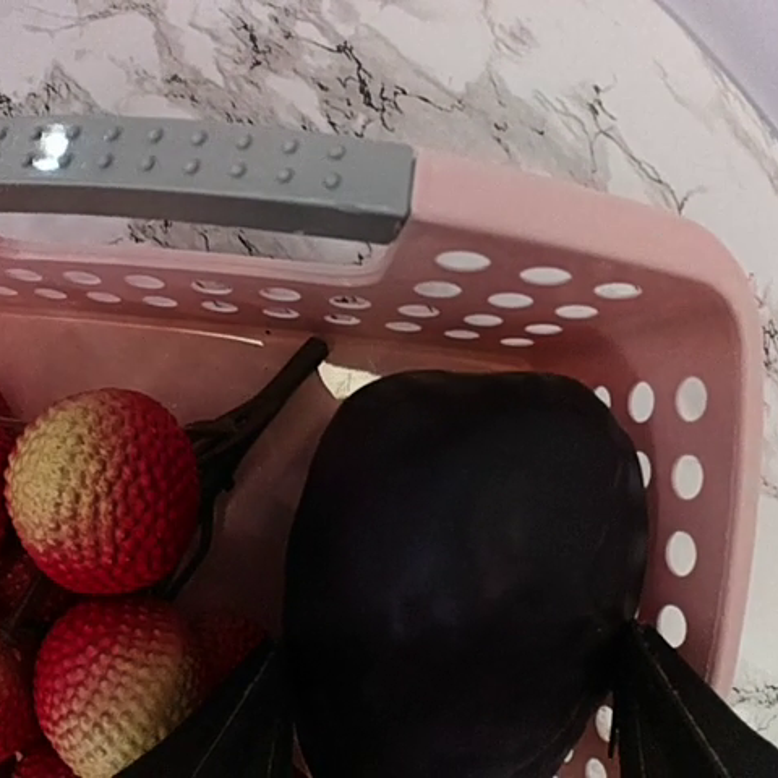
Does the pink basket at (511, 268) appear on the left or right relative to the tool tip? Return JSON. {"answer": "right"}
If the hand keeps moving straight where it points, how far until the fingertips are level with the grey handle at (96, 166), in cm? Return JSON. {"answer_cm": 0.6}
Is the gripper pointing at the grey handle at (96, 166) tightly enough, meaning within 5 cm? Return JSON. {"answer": false}
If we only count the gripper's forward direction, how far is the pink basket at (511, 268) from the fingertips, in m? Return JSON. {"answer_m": 0.027}
